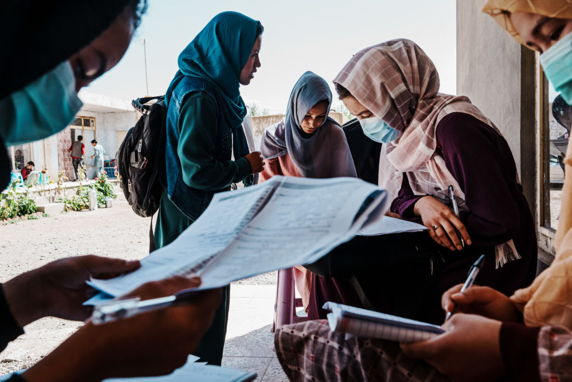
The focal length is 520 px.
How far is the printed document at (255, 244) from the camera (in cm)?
78.0
